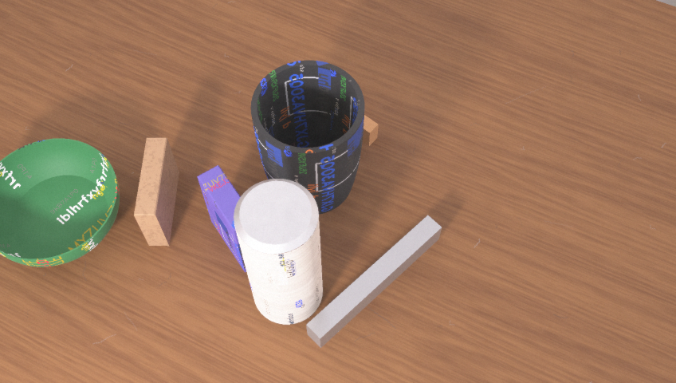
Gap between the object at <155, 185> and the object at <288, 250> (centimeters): 8
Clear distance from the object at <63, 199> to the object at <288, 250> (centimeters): 12
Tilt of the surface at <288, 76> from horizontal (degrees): 90
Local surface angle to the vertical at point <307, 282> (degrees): 0
